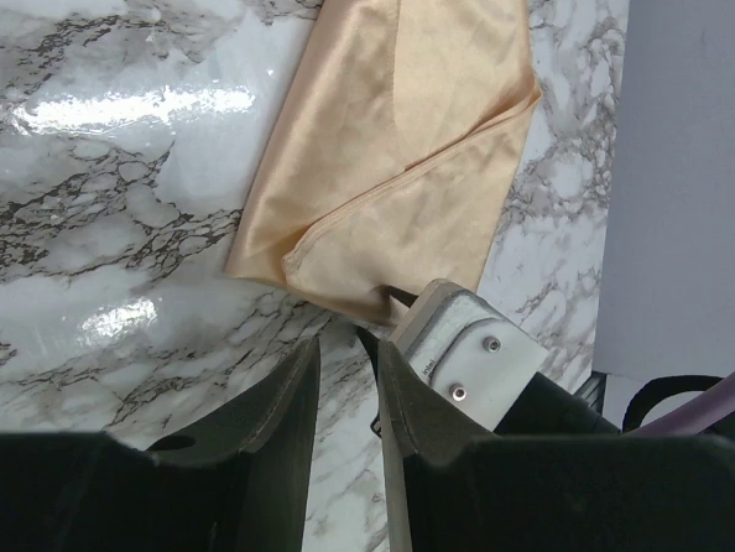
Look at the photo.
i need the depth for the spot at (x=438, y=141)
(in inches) The spot at (x=438, y=141) sits about 14.3 in away.
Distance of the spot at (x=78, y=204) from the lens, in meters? Depth: 0.201 m.
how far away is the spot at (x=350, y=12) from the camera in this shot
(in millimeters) The depth is 260 mm.
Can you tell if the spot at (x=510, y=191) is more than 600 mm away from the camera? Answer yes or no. no
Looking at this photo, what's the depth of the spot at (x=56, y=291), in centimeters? The spot at (x=56, y=291) sits about 20.1 cm away.
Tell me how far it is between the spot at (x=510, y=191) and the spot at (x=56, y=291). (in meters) About 0.378 m apart.
